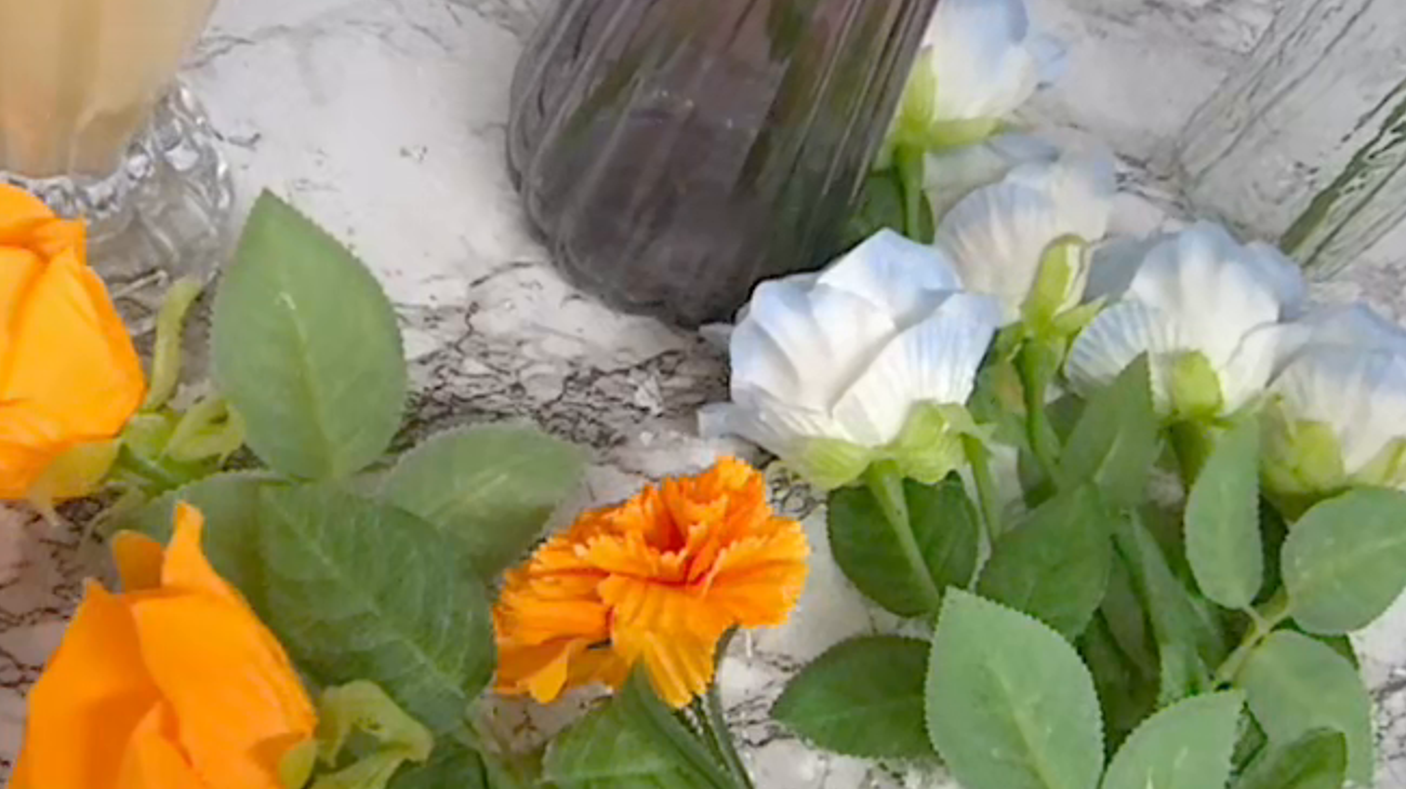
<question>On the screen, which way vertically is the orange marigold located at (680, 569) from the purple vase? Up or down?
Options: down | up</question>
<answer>down</answer>
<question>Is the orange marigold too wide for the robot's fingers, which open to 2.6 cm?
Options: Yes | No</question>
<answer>Yes</answer>
